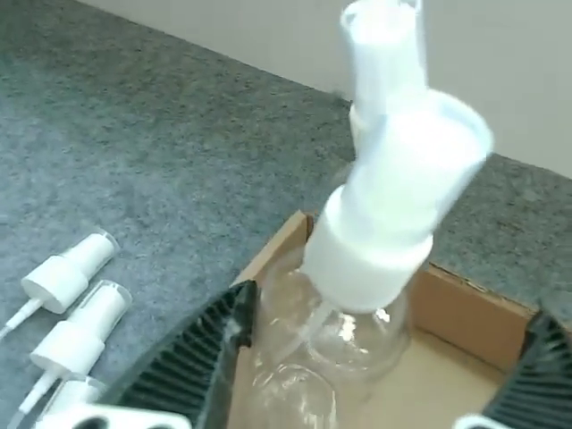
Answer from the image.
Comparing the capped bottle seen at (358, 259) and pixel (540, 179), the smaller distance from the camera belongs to the capped bottle seen at (358, 259).
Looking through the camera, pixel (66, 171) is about 25.2 centimetres away.
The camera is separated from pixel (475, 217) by 24.8 centimetres.
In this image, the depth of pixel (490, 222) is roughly 24.6 centimetres.
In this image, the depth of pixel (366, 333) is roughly 8.9 centimetres.
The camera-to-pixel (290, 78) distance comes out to 34.8 centimetres.
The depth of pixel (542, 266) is 22.5 centimetres.
